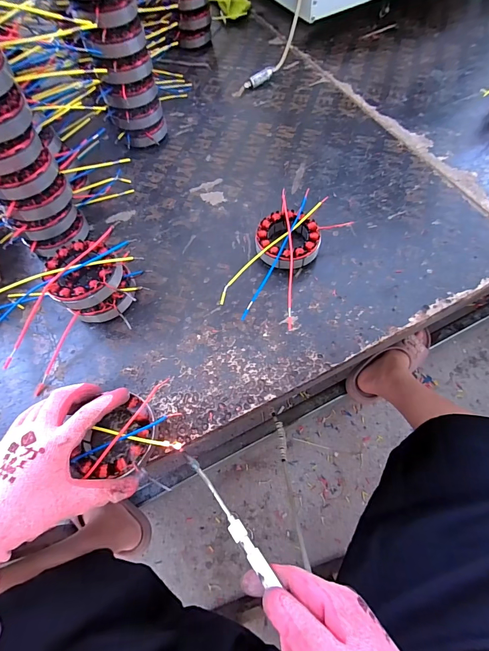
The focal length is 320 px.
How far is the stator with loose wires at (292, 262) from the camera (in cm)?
43.0
